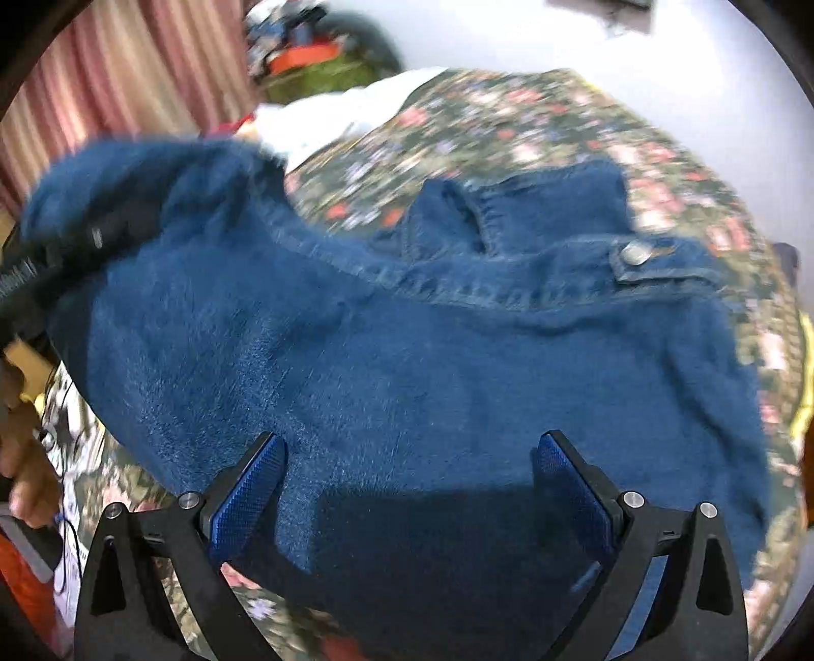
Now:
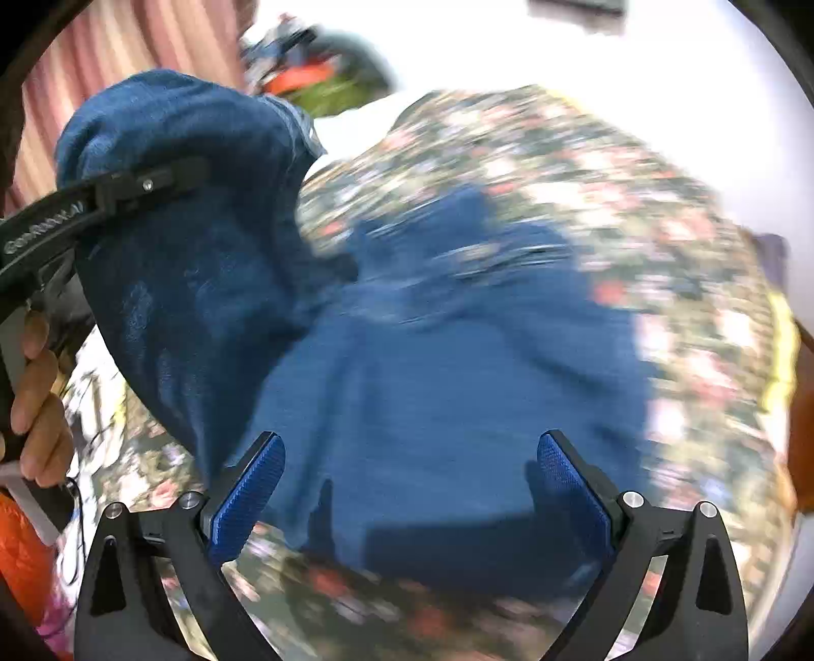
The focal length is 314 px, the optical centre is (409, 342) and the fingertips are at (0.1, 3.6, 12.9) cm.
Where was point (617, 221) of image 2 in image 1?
[670, 225]
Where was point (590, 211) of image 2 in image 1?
[648, 212]
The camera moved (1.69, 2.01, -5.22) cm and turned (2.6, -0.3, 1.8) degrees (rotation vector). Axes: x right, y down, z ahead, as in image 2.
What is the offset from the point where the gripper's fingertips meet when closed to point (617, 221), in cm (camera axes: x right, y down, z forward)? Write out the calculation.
Same point in image 1: (670, 225)
Lens distortion: too large to triangulate
Depth by eye ≈ 23.0 cm
Right of the camera ≈ 19.5 cm
Down from the camera ≈ -11.4 cm
Offset = (right, down, depth) - fingertips = (19.5, -11.4, 23.0) - (0.1, 3.6, 12.9) = (19.4, -15.0, 10.1) cm
Between the fingers? no
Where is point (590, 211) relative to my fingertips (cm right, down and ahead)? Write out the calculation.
Same point in image 1: (648, 212)
Lens distortion: too large to triangulate
Depth by eye ≈ 24.2 cm
Right of the camera ≈ 17.2 cm
Down from the camera ≈ -12.4 cm
Offset = (right, down, depth) - fingertips = (17.2, -12.4, 24.2) - (0.1, 3.6, 12.9) = (17.1, -16.0, 11.3) cm
Between the fingers? no
